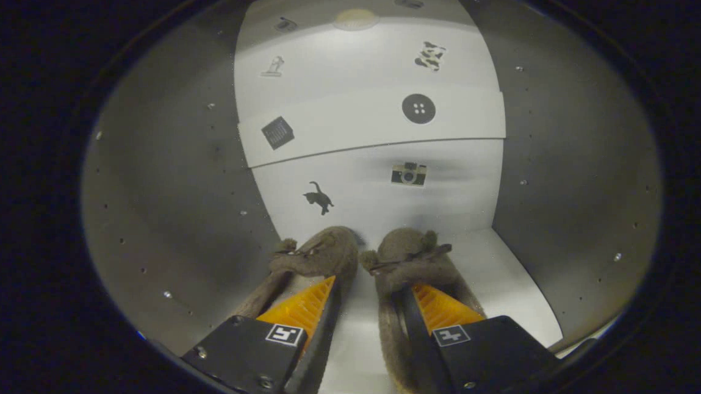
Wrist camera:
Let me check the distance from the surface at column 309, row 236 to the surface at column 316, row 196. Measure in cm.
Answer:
Around 8 cm, point to point.
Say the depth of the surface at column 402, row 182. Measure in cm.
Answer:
I'd say 27 cm.
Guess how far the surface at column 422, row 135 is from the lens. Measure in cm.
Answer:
It's 24 cm away.
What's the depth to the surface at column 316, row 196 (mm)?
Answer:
Roughly 289 mm from the viewpoint.
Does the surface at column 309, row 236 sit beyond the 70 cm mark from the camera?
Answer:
No.
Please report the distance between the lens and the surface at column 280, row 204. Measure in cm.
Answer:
About 30 cm from the camera.
